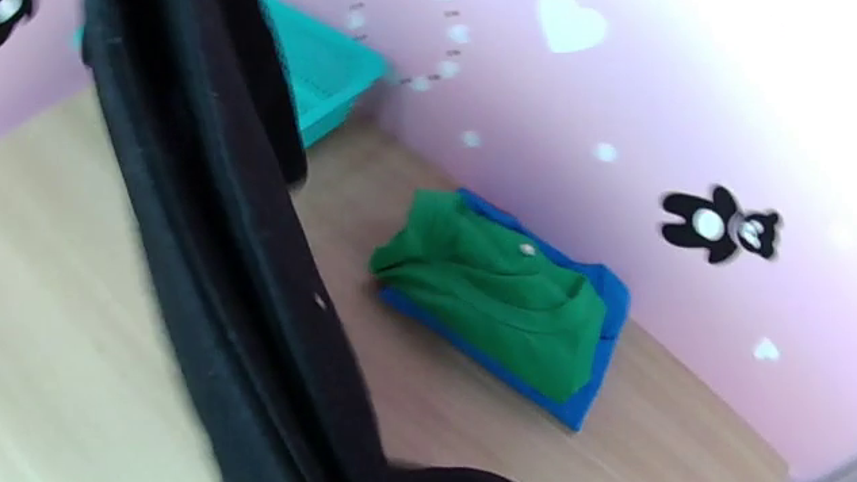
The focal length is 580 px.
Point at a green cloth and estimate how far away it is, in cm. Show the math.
Position in the image: (477, 275)
Edges: (405, 227), (593, 356)
Span in the image = √((593 - 405)² + (356 - 227)²) = 228 px
True span ≈ 23.3 cm
Depth = focal length · true span / span in the image = 580 · 23.3 / 228 = 59.3 cm
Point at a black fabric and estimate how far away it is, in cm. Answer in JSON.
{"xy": [180, 49], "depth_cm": 6.5}
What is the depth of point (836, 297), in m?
0.437
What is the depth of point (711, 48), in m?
0.419
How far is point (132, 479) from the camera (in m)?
0.444
